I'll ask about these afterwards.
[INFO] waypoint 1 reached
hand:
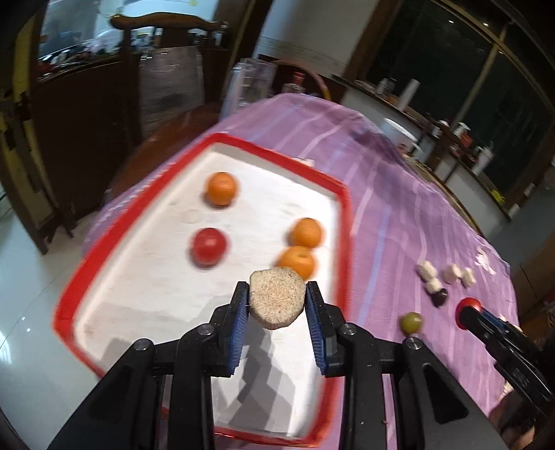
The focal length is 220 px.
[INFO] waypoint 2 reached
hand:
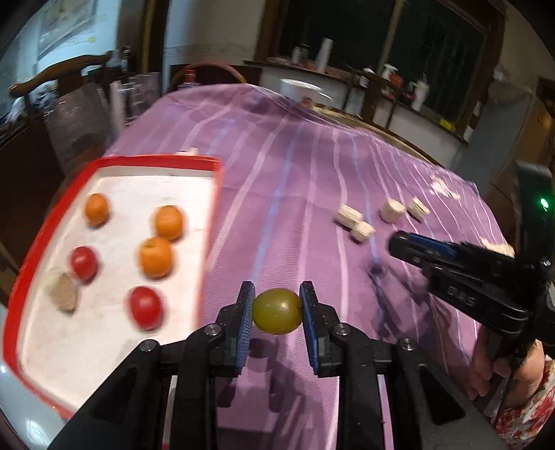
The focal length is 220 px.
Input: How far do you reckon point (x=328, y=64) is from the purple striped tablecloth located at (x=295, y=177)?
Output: It comes to 152.7 centimetres.
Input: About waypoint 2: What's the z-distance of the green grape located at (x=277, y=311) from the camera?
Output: Depth: 10.3 centimetres.
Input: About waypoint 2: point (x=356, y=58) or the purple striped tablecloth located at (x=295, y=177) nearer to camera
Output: The purple striped tablecloth located at (x=295, y=177), by the look of it.
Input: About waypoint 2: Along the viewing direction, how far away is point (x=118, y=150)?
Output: 28.7 centimetres.
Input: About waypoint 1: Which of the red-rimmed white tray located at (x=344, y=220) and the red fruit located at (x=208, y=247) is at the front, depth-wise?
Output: The red fruit is closest.
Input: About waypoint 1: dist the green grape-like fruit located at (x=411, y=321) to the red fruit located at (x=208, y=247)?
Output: 22.0 centimetres or so.
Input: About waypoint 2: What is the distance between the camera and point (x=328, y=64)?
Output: Roughly 126.3 centimetres.
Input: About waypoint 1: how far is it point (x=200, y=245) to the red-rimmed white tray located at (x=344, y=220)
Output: My estimate is 16.5 centimetres.
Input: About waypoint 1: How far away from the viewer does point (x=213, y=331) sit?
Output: About 7.5 centimetres from the camera.
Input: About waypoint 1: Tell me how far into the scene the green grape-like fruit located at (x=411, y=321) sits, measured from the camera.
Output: I'd say 18.7 centimetres.
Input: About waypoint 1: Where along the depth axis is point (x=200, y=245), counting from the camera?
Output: That's 16.4 centimetres.
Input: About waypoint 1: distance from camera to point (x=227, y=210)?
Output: About 22.9 centimetres.
